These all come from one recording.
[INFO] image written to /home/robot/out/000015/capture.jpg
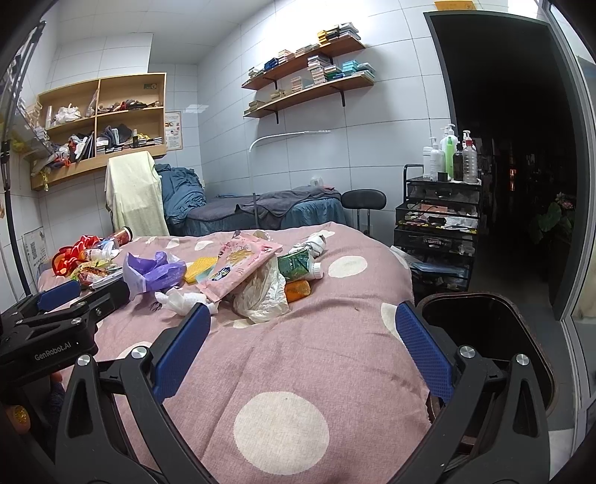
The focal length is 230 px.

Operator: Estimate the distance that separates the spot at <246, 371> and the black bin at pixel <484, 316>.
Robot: Estimated: 0.43 m.
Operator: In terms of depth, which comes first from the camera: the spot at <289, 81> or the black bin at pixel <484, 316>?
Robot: The black bin at pixel <484, 316>.
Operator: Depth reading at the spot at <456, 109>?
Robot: About 0.95 m.
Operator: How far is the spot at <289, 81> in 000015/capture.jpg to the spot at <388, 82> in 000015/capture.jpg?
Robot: Just about 0.89 m.
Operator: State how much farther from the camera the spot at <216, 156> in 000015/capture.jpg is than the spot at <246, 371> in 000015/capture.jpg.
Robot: Just about 2.47 m.
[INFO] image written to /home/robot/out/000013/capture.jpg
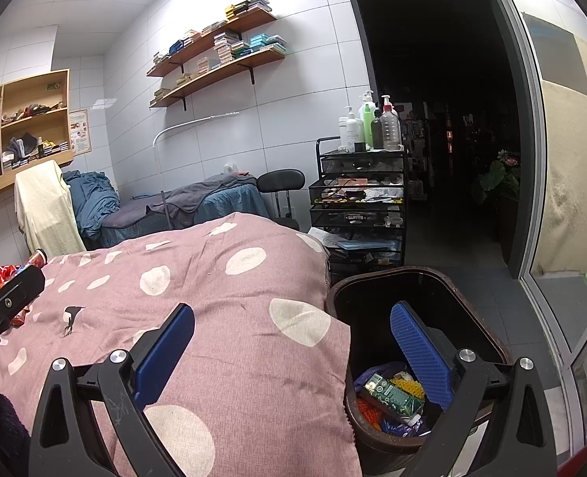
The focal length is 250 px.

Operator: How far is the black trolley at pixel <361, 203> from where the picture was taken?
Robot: 0.76 m, roughly.
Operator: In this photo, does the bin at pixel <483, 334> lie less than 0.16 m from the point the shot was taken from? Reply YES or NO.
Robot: NO.
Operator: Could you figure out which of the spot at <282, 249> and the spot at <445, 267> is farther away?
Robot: I think the spot at <445, 267>.
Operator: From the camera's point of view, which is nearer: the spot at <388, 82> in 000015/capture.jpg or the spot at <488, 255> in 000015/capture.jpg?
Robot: The spot at <388, 82> in 000015/capture.jpg is closest.
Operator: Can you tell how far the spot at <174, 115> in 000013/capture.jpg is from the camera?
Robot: Close to 1.72 m.
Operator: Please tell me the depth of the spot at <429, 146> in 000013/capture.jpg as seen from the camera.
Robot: Roughly 2.73 m.
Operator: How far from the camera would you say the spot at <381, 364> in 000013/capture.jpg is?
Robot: About 0.46 m.
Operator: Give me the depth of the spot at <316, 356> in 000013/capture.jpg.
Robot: It's roughly 0.22 m from the lens.
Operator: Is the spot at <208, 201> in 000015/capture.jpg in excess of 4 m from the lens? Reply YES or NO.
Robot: NO.
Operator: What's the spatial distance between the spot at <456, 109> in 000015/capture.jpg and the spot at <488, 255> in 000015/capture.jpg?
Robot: Roughly 1.69 m in a straight line.
